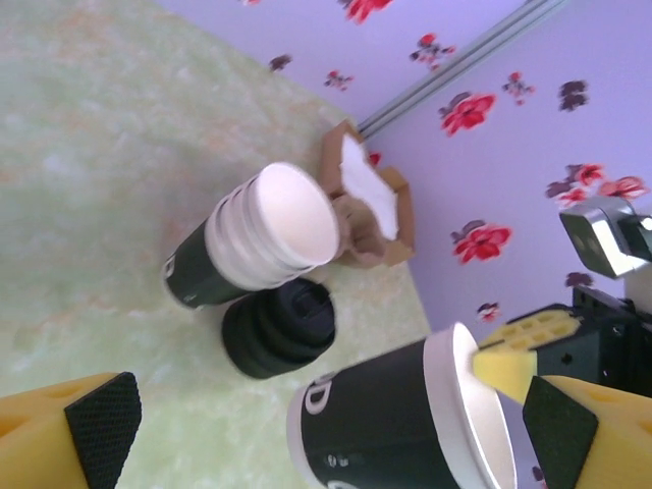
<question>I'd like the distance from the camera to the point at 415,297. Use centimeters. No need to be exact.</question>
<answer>Somewhere near 78 centimeters.</answer>
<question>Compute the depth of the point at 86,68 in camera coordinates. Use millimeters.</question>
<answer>Around 416 millimeters.</answer>
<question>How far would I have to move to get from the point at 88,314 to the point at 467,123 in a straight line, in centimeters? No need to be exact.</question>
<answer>That's roughly 78 centimeters.</answer>
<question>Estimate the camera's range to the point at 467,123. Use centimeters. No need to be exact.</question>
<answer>Estimated at 84 centimeters.</answer>
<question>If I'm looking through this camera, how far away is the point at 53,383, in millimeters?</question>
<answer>Depth: 281 millimeters.</answer>
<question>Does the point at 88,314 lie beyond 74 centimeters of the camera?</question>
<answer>no</answer>
